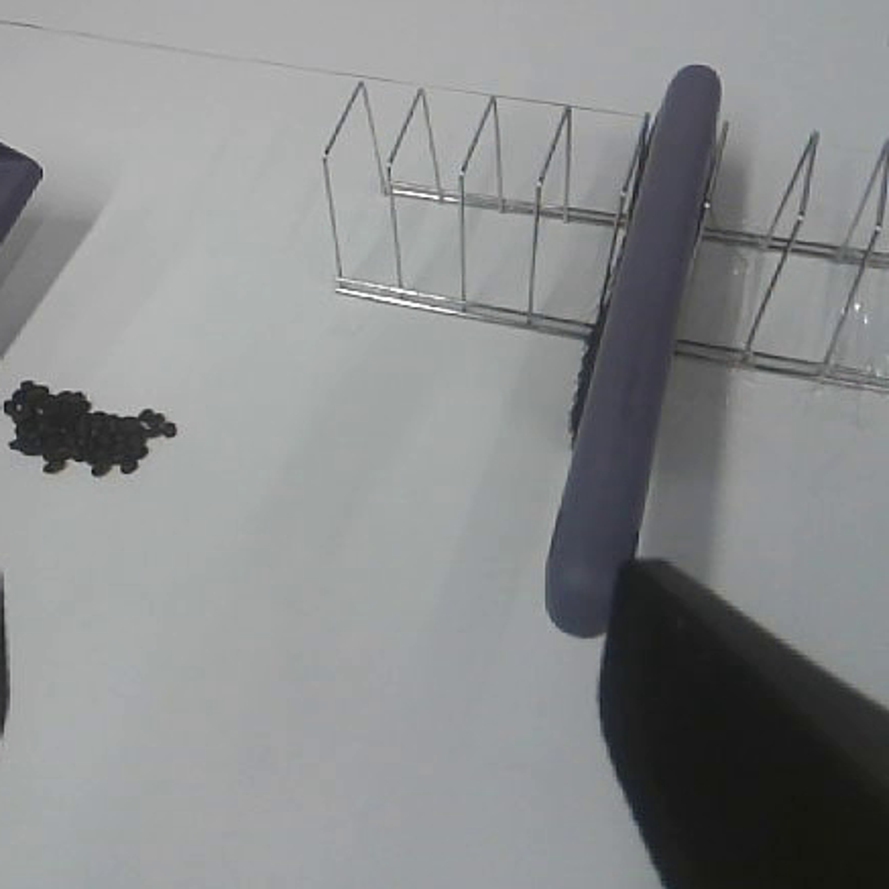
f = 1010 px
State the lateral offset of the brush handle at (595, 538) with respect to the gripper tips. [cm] right 10.4 cm
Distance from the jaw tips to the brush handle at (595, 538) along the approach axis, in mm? 204 mm
